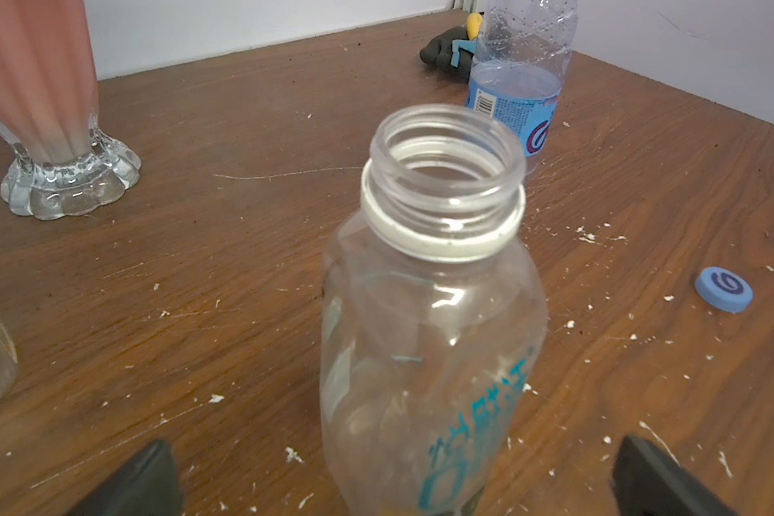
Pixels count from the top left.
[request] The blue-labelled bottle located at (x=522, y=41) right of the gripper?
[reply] Yep.
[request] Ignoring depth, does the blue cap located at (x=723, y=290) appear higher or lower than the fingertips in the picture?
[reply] Higher.
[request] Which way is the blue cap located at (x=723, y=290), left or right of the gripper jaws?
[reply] right
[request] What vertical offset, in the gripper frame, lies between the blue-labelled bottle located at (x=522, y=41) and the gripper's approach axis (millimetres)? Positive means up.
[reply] 43
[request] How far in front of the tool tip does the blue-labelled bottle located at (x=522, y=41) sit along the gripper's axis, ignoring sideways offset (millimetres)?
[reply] 255
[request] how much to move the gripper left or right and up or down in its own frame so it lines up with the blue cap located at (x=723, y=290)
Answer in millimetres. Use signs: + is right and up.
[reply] (227, -95)
